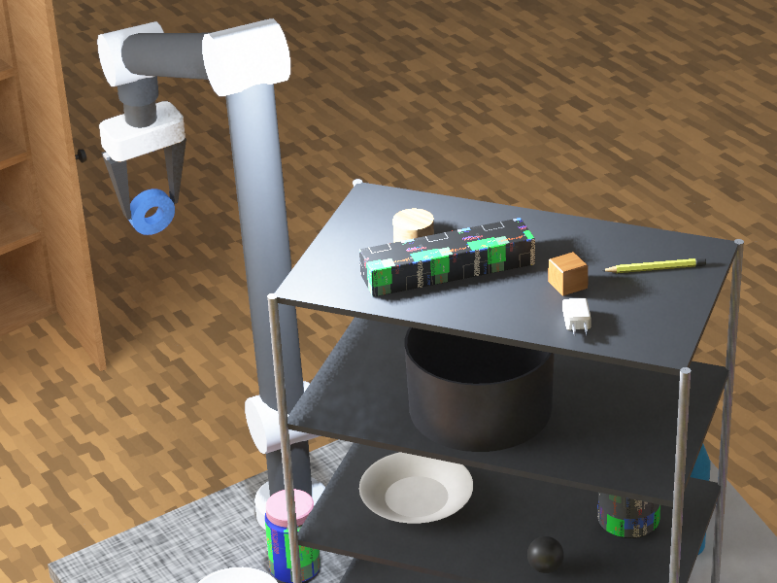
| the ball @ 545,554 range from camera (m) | 2.26 |
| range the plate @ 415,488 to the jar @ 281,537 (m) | 0.21 |
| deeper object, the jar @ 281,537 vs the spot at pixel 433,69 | spot at pixel 433,69 |
